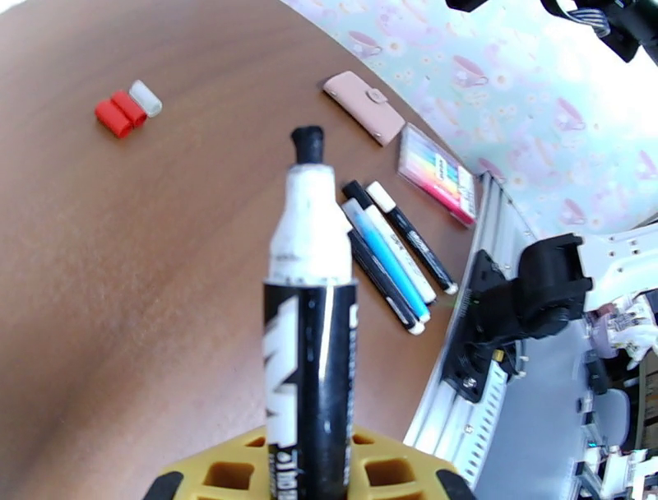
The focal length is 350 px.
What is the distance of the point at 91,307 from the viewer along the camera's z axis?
0.186m

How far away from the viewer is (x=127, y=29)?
0.275 metres

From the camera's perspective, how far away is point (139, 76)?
26.4 centimetres

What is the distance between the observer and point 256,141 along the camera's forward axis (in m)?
0.303

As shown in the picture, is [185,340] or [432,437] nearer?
[185,340]

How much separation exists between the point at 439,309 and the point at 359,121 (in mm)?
234

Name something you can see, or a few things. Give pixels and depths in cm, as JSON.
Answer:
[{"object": "black pen", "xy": [310, 329], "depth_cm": 4.8}, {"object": "pink wallet", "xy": [364, 105], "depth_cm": 39.1}]

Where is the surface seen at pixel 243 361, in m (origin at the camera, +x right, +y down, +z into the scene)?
(-0.047, 0.068, 0.225)

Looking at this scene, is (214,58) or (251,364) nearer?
(251,364)

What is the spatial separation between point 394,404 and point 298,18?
0.541m

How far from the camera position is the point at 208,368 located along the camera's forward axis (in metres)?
0.211

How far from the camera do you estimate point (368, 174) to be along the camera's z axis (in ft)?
1.197

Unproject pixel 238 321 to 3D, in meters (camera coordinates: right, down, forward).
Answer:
(-0.052, 0.042, 0.235)

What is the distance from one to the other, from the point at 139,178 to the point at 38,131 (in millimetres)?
111

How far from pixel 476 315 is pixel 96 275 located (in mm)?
360

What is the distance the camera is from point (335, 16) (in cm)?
49.4

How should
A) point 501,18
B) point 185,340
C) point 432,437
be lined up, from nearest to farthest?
point 185,340 → point 432,437 → point 501,18

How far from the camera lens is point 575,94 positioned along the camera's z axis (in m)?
0.373
